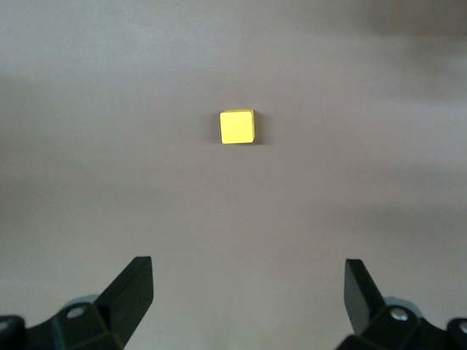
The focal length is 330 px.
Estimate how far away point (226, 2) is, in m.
0.527
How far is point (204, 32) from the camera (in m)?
0.538
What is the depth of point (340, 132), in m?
0.558
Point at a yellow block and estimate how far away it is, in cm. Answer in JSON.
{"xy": [236, 121], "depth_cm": 51.5}
